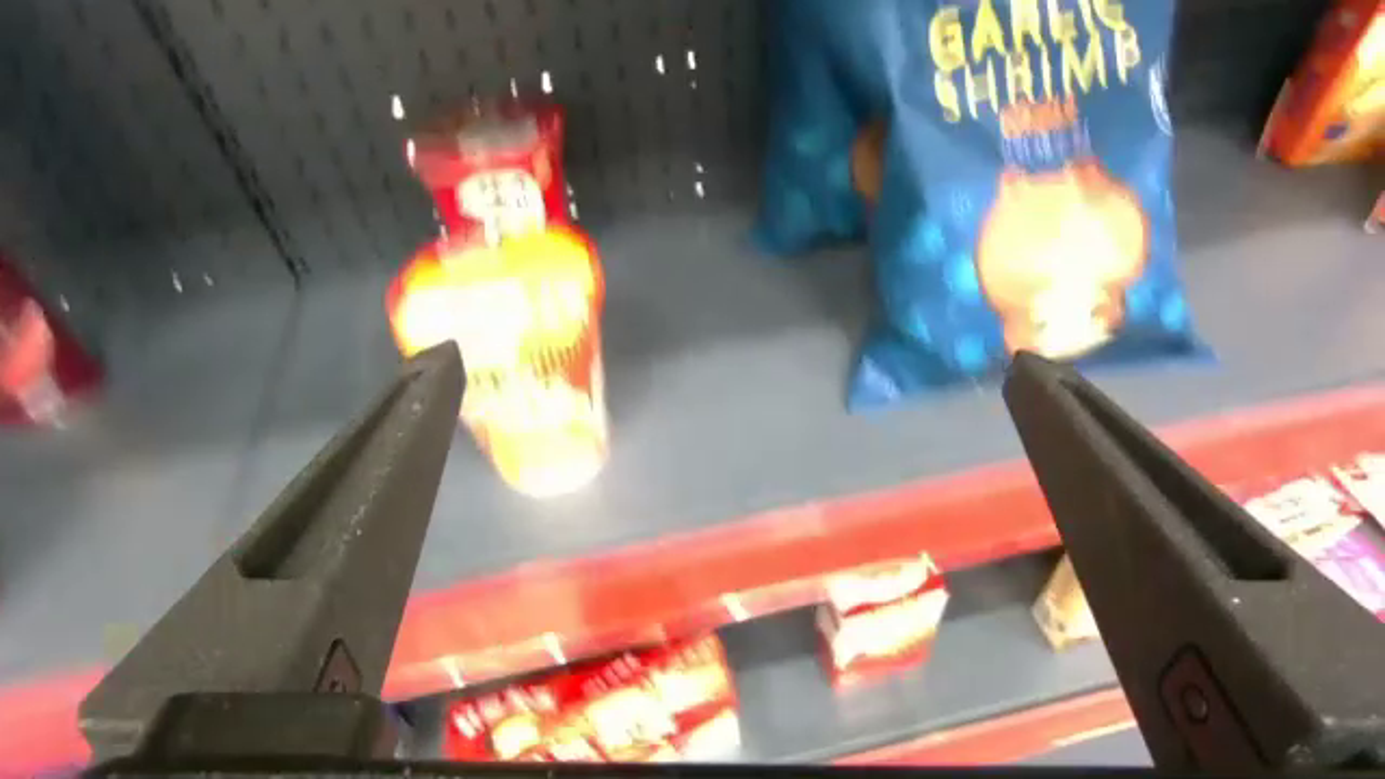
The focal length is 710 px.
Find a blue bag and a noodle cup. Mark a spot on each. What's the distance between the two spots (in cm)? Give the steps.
Blue bag: pixel (1039, 195), depth: about 35.9 cm
Noodle cup: pixel (509, 347), depth: about 32.0 cm
Offset in the image plane: about 26.8 cm
Depth offset = 35.9 - 32.0 = 3.9 cm
Distance = sqrt(offset in the image plane^2 + depth offset^2) = sqrt(26.8^2 + 3.9^2) = 27.1 cm
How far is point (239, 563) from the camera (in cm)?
7.6
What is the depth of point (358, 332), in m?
0.489
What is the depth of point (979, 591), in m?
0.764
